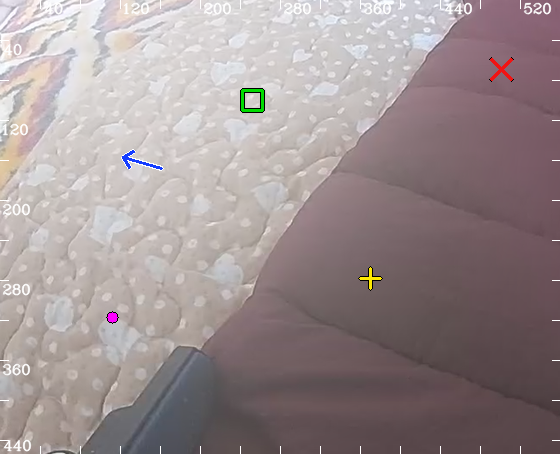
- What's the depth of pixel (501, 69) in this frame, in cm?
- 17.1 cm.
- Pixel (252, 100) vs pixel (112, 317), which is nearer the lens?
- Pixel (112, 317).
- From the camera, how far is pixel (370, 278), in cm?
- 12.6 cm.
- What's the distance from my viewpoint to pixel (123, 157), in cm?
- 21.6 cm.
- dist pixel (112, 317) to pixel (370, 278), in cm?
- 8.5 cm.
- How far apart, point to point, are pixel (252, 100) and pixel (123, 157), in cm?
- 6.0 cm.
